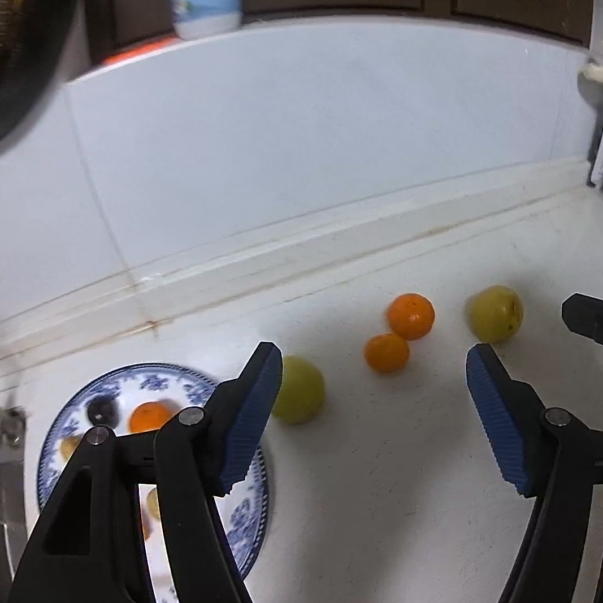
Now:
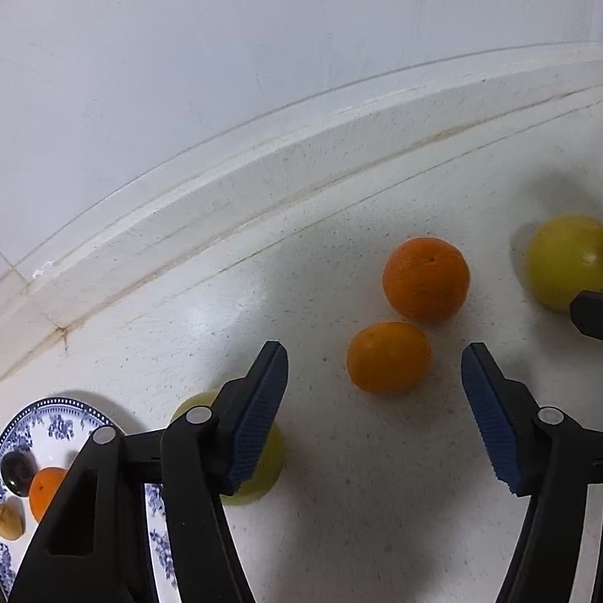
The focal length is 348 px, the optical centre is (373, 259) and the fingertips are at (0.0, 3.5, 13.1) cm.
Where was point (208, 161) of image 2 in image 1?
[285, 232]
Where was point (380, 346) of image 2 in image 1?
[382, 344]
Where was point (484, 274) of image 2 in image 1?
[443, 319]
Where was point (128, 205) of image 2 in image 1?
[227, 249]
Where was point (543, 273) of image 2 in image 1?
[477, 318]
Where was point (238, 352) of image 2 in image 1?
[296, 348]
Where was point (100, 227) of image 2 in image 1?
[204, 259]
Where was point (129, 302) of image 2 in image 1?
[213, 312]
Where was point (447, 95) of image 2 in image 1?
[440, 205]
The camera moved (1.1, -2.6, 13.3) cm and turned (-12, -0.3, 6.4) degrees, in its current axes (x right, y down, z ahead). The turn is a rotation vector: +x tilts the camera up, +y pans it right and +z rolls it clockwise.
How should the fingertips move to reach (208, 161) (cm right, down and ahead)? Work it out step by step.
Match in image 1: (285, 232)
Lens distortion: too large to triangulate
Estimated depth ≈ 19.2 cm
Right of the camera ≈ -10.2 cm
Down from the camera ≈ -6.0 cm
From the fingertips = (right, down, depth) − fingertips = (-10.2, -6.0, 19.2) − (0.0, 3.5, 13.1) = (-10.2, -9.5, 6.1) cm
Between the fingers? no
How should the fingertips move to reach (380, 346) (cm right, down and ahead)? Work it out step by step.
Match in image 1: (382, 344)
Lens distortion: small
Without the rotation = (382, 344) rotated by (12, 0.3, -6.4) degrees = (389, 268)
Shift in y = 268 − 346 = -78 px
Pixels from centre = 268 − 259 = 9 px
Depth = (focal length × move down − pixels from centre × move ahead) ÷ shift = (348 × (-2.6) − 9 × 13.3) ÷ (-78) = (-904.8 − 119.7) ÷ (-78) = -1024.5 ÷ (-78) = 13.1 cm
Right of the camera = (x − centre x) × depth ÷ focal length = (380 − 373) × 13.1 ÷ 348 = 0.3 cm
Down from the camera = (y − centre y) × depth ÷ focal length = (346 − 259) × 13.1 ÷ 348 = 3.3 cm
From the fingertips = (right, down, depth) − fingertips = (0.3, 3.3, 13.1) − (0.0, 3.5, 13.1) = (0.3, -0.2, 0.0) cm
Between the fingers? yes
